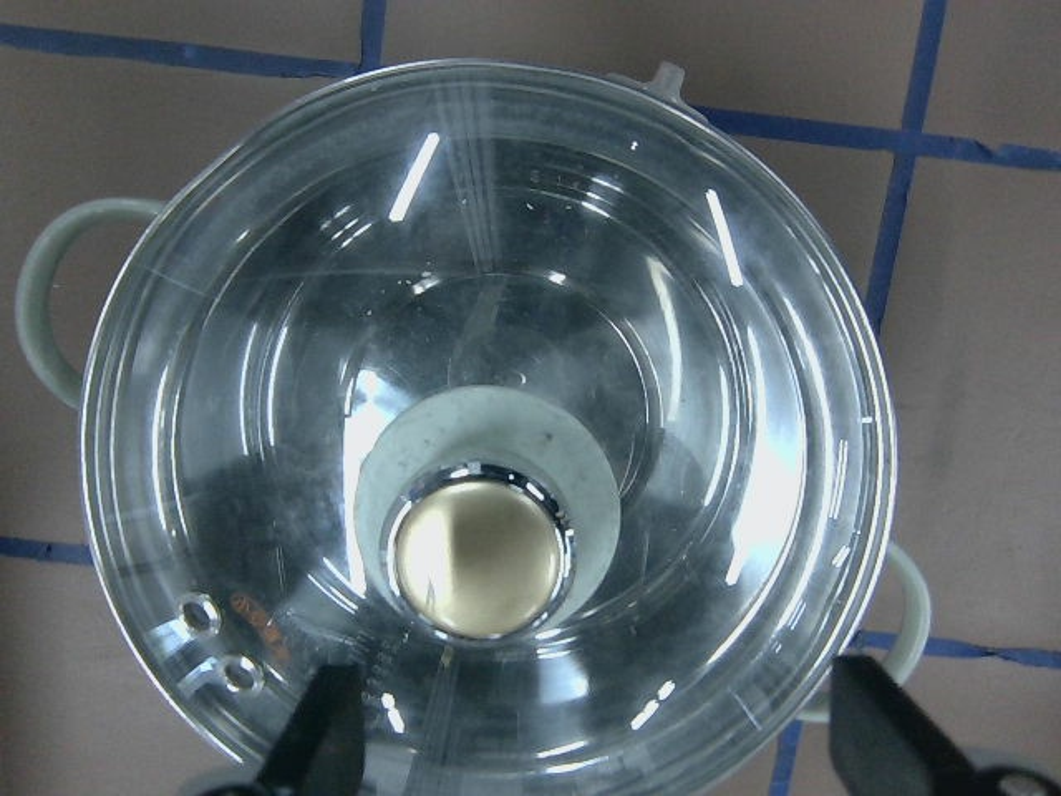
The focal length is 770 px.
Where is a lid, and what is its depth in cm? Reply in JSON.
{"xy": [488, 397], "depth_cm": 19.3}
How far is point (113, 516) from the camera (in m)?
0.234
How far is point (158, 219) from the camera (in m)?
0.218
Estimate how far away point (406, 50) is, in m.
0.337
